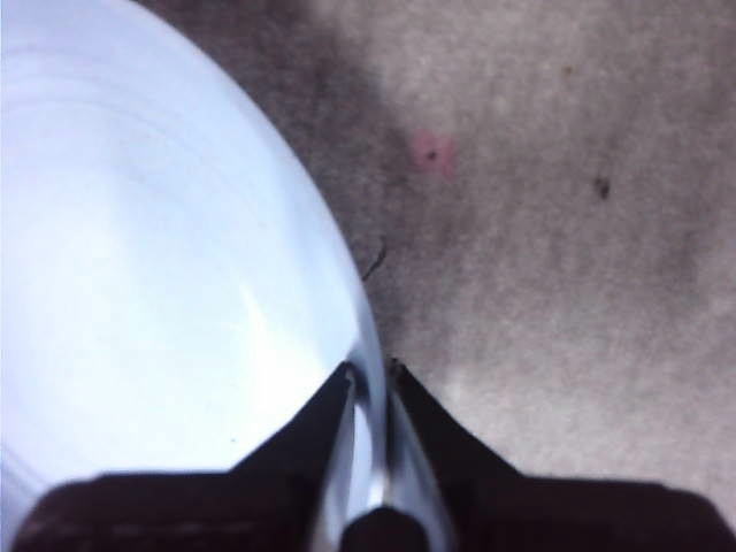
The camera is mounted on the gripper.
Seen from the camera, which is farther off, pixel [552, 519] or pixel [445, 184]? pixel [445, 184]
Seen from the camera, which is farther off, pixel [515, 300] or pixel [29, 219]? pixel [29, 219]
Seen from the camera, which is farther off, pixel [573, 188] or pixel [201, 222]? pixel [201, 222]
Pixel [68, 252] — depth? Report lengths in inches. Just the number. 6.2
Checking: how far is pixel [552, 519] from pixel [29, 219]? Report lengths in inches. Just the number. 6.6
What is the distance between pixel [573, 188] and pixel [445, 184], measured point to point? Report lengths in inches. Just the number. 1.1
